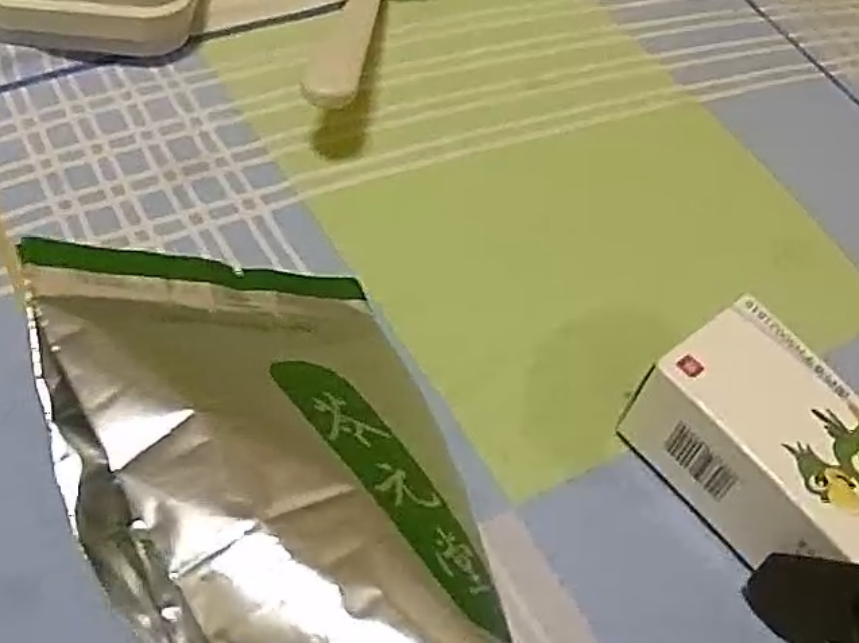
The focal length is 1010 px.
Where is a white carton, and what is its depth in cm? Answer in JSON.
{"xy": [746, 422], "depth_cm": 20.1}
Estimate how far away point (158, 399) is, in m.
0.143
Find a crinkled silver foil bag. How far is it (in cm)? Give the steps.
Location: (259, 483)
Edge pixels: (139, 634), (480, 546)
Span in the image = √((480 - 139)² + (634 - 546)²) = 352 px
True span ≈ 4.9 cm
Distance = focal length · true span / span in the image = 1010 · 4.9 / 352 = 14.1 cm
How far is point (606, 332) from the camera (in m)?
0.246
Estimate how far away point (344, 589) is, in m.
0.130
